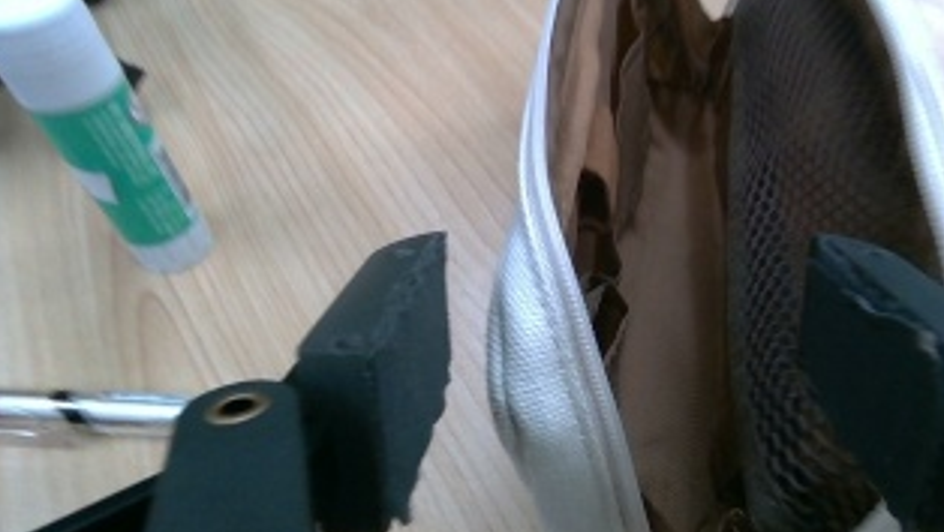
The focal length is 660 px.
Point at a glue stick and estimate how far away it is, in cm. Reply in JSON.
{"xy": [22, 16], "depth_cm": 15.3}
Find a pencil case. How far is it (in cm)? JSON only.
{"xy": [753, 127], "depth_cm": 20.0}
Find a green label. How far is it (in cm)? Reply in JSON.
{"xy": [103, 136], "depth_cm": 18.1}
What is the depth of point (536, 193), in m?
0.11
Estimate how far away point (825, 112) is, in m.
0.17
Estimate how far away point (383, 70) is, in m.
0.30
